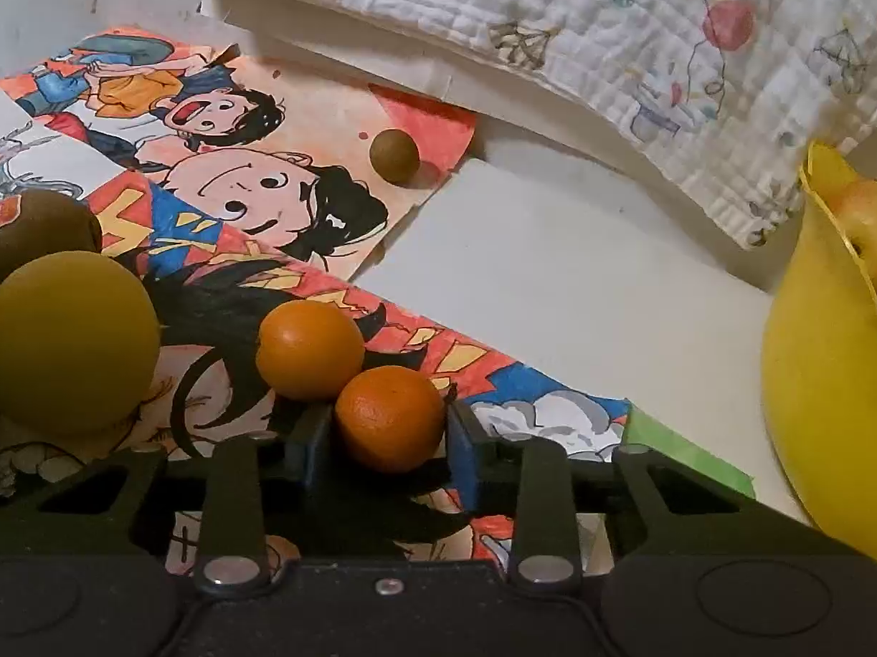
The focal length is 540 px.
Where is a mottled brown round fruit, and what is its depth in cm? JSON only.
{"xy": [393, 153], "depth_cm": 28.4}
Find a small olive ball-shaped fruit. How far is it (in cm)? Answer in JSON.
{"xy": [67, 347], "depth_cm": 13.1}
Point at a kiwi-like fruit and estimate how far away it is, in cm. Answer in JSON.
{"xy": [31, 224], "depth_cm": 15.6}
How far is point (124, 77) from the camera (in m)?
0.354
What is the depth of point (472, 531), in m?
0.149
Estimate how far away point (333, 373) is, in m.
0.161
